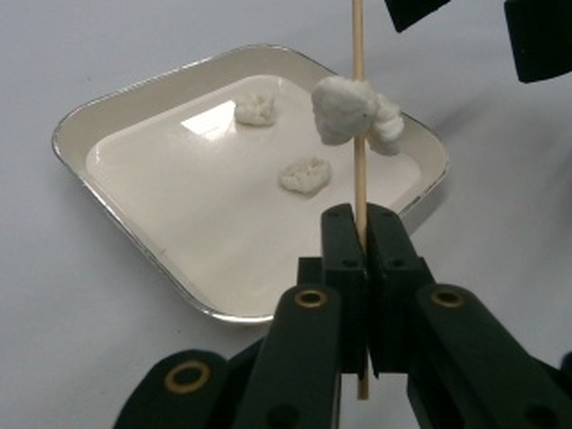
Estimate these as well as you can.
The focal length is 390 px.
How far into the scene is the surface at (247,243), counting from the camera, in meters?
0.171m
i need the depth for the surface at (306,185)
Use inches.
7.5in
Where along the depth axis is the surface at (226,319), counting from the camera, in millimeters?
131mm
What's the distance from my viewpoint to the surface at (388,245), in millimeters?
80mm
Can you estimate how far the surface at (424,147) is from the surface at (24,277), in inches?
7.6in
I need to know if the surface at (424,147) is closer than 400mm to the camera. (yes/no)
yes
